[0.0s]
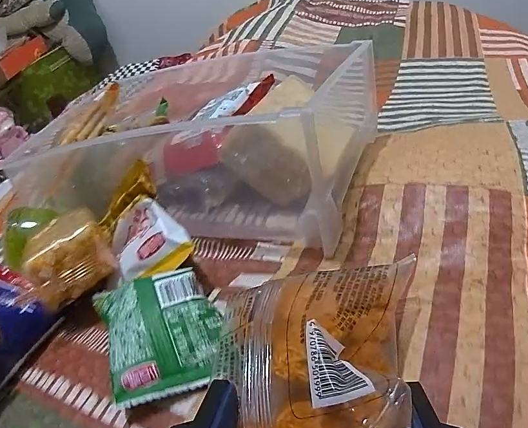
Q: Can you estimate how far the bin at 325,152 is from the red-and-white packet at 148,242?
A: About 9.8 cm.
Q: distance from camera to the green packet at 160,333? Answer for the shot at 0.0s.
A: About 14.9 cm.
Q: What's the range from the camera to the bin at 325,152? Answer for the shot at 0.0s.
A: About 17.9 cm.
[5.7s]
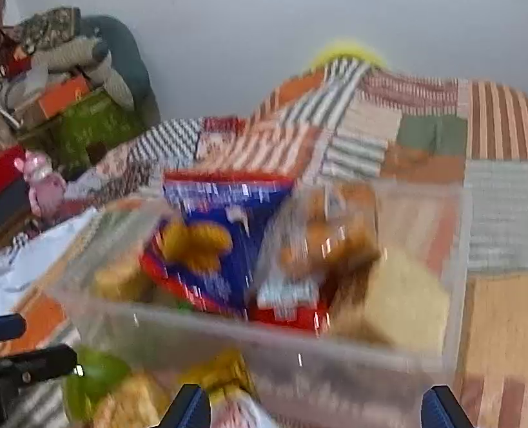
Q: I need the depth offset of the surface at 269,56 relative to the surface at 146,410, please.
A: About 137.9 cm.
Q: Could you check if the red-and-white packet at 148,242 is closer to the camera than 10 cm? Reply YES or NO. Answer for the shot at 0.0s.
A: NO.
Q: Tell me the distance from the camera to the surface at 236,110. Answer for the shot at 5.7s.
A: About 174.8 cm.
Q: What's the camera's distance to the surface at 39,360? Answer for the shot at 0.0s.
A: About 17.5 cm.
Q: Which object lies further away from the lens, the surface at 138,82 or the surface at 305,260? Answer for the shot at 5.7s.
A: The surface at 138,82.
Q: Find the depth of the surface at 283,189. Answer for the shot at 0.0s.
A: About 18.9 cm.
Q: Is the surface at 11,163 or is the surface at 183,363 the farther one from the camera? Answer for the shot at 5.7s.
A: The surface at 11,163.
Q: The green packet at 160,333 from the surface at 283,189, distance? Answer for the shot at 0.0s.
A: About 8.6 cm.
